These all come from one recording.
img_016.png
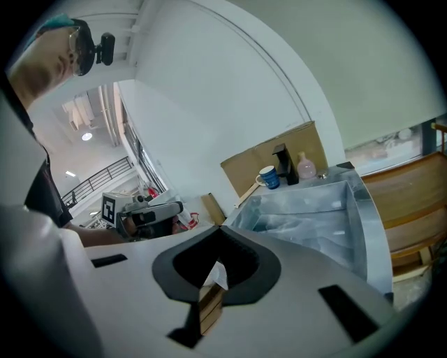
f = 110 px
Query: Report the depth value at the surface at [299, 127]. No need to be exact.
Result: ~36 cm
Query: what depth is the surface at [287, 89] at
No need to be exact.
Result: ~33 cm
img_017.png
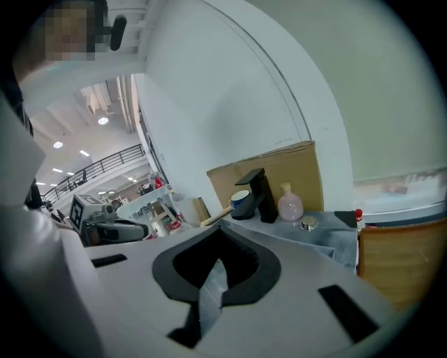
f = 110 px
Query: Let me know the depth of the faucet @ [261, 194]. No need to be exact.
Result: ~28 cm
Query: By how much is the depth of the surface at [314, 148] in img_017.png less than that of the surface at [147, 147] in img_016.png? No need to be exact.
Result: 160 cm
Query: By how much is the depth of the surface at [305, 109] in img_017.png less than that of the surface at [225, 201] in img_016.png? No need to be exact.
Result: 81 cm
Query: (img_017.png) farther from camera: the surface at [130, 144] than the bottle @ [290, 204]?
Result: Yes
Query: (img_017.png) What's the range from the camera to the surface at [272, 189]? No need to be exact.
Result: ~36 cm
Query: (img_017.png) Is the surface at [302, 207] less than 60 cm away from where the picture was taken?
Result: Yes
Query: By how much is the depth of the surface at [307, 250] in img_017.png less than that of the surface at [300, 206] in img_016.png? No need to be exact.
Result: 20 cm
